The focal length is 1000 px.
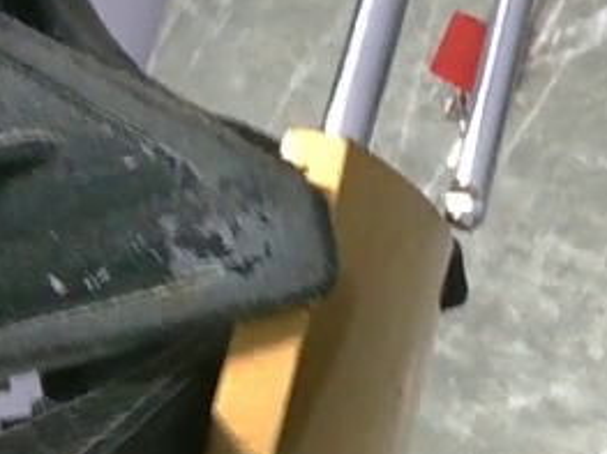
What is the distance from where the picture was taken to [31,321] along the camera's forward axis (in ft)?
0.387

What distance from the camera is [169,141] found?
0.383ft

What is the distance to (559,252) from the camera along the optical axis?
42.3 cm

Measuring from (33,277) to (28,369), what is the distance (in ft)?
0.034

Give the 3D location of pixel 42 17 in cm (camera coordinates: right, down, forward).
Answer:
(-4.7, -3.9, 19.8)

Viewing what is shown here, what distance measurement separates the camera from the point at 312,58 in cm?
58.8

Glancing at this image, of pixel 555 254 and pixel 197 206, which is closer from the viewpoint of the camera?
pixel 197 206

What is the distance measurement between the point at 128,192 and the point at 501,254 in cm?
35.1

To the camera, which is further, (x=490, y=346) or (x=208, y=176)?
(x=490, y=346)

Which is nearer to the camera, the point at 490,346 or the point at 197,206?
the point at 197,206

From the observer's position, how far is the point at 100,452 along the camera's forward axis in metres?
0.098

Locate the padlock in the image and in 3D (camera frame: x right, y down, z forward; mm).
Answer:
[333, 328], at (4, 12, 119)

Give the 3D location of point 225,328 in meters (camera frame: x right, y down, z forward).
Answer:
(-0.008, 0.012, 0.119)

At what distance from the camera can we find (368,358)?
0.412ft

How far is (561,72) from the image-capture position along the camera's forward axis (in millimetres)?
431

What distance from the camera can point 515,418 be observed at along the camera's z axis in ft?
1.433

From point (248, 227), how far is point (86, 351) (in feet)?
0.073

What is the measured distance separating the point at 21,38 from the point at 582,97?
1.100 ft
